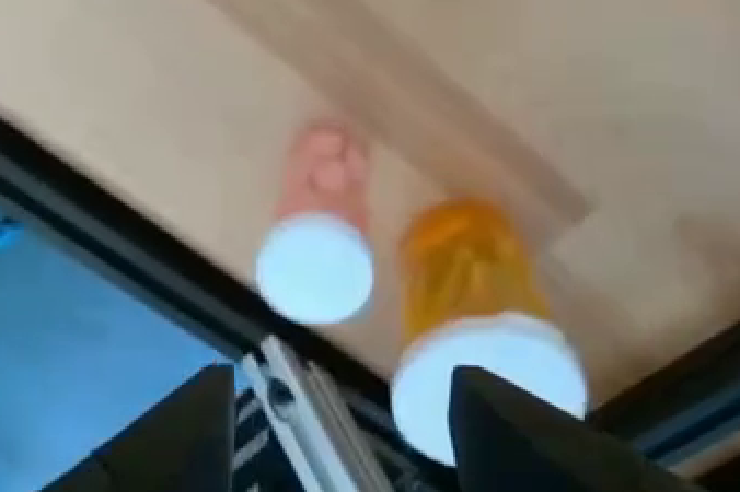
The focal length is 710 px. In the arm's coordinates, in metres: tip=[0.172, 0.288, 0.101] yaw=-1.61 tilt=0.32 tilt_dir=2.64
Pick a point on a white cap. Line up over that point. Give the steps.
White cap: pixel (314, 256)
Spot straight below the gripper: (385, 95)
Error right in the image: about -0.013 m
Error up in the image: about -0.013 m
Image right, in the arm's axes = (cos(yaw), sin(yaw)) = (cos(-1.61), sin(-1.61)) = (-0.039, -0.999)
Image up, in the arm's axes = (-sin(yaw), cos(yaw)) = (0.999, -0.039)
Move = error right * image right + error up * image up = -0.013 * (-0.039, -0.999) + (-0.013) * (0.999, -0.039) = (-0.012, 0.013) m
Goal = tip + move = (0.172, 0.288) + (-0.012, 0.013) = (0.160, 0.301) m
Distance to move = sqrt((-0.012)^2 + 0.013^2) = 0.018 m
Lined up already (within 0.02 m)? 0.018 < 0.02, so yes
